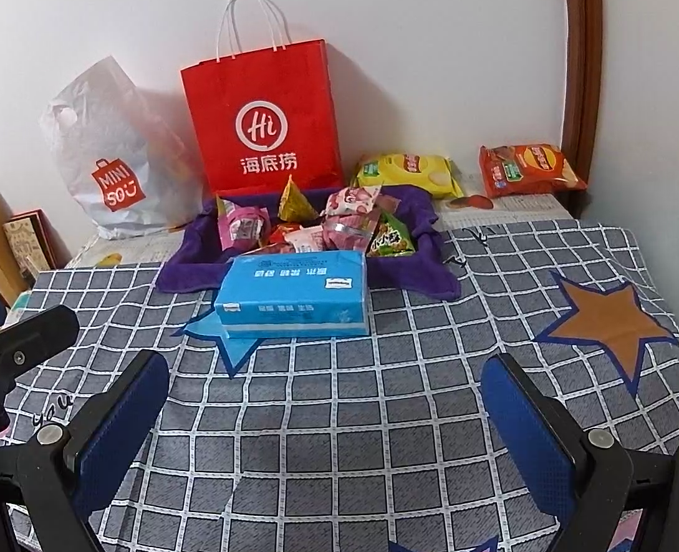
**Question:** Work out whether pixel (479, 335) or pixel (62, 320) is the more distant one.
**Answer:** pixel (479, 335)

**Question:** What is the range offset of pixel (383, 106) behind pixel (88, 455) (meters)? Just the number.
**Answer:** 0.578

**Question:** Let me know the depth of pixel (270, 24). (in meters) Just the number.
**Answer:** 0.541

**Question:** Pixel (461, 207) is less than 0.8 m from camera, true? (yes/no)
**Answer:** yes

